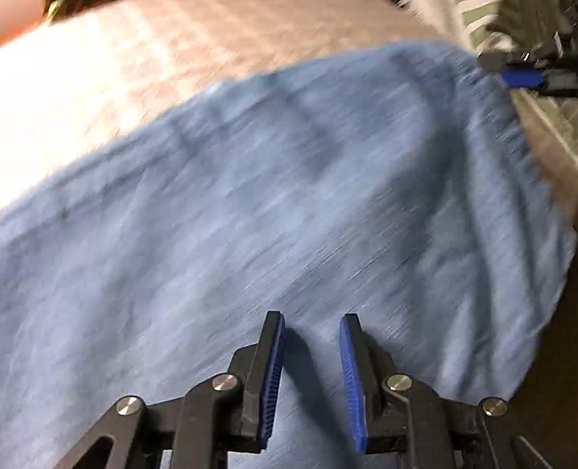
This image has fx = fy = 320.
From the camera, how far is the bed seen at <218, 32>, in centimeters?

Maybe 26.1 cm.

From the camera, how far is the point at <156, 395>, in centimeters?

Maybe 10.9 cm.

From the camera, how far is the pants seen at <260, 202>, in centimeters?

Maybe 14.8 cm.

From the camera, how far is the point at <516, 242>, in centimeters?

Maybe 16.1 cm.

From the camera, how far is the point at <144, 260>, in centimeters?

Maybe 13.1 cm.

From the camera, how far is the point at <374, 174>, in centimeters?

Maybe 15.6 cm.

